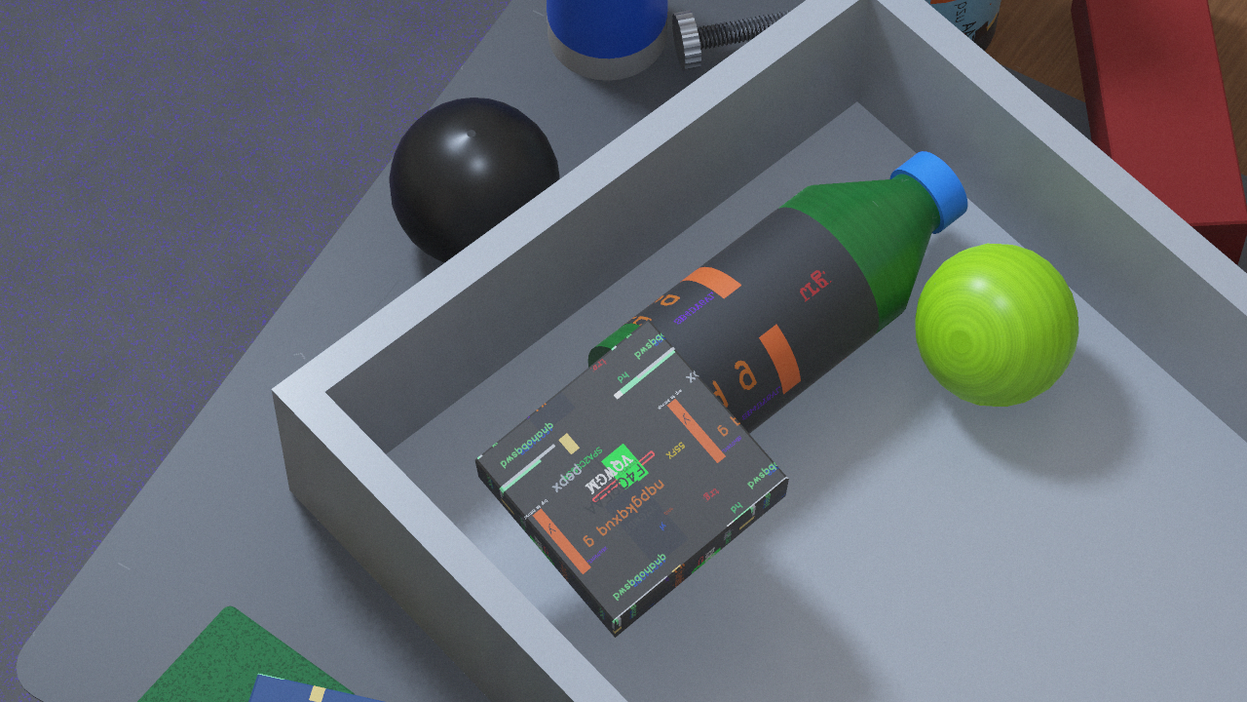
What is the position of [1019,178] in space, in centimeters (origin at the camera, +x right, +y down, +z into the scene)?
(15.4, -6.7, 125.0)

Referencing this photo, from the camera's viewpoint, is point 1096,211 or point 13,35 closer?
point 1096,211

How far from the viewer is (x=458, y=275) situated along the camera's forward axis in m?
1.187

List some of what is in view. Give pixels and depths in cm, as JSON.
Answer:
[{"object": "bolt", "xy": [713, 35], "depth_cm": 131.9}, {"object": "box", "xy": [631, 477], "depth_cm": 113.7}]

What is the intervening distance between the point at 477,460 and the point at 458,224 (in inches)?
4.99

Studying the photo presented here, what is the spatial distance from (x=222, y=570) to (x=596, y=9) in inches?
10.69

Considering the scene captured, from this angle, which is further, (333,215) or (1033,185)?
(333,215)

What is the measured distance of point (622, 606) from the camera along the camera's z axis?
3.690ft

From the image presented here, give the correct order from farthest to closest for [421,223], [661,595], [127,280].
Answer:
[127,280] → [421,223] → [661,595]

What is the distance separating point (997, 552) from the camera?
3.963 ft

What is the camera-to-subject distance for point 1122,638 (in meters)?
1.189

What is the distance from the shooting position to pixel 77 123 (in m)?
2.401

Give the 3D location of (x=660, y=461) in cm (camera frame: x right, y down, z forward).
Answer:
(1.3, 3.9, 113.9)

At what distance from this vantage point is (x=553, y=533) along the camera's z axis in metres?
1.132

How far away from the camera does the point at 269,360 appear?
1255mm

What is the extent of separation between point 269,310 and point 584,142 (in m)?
1.034

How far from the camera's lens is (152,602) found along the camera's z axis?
1.200 metres

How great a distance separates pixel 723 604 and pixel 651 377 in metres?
0.102
